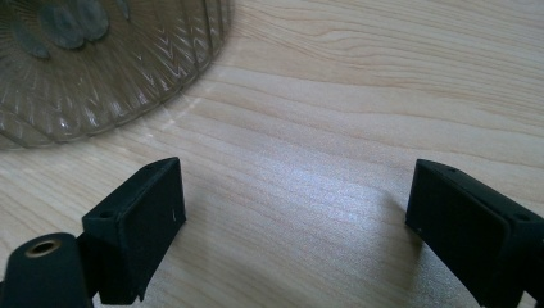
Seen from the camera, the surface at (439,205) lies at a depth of 0.074 meters.
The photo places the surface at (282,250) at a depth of 0.096 meters.
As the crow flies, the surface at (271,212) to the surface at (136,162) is 0.058 meters.
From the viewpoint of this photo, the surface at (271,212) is 0.102 meters away.
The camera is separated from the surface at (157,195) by 0.072 meters.
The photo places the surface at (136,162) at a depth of 0.111 meters.
